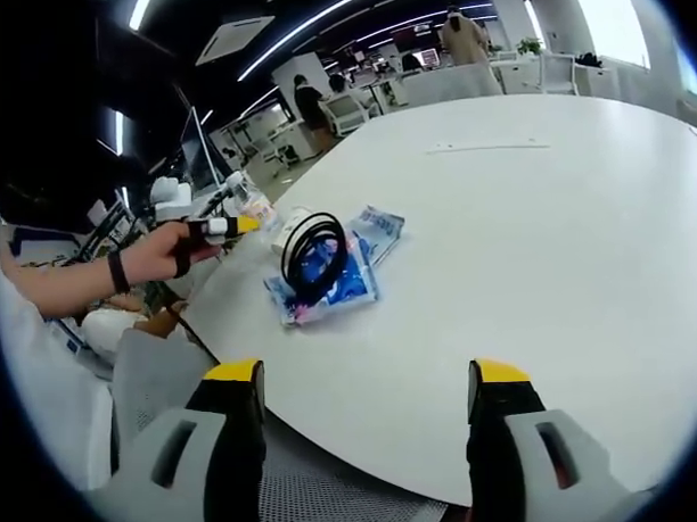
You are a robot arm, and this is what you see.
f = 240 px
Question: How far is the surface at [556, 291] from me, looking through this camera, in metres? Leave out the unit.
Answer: 0.167

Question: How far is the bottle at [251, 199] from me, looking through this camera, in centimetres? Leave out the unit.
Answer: 39.3

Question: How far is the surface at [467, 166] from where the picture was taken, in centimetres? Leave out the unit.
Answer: 38.5

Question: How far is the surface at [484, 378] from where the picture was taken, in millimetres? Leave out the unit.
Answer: 81

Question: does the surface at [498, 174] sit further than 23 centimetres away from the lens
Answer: yes

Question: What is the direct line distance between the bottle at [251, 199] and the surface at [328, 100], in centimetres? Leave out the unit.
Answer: 269.6

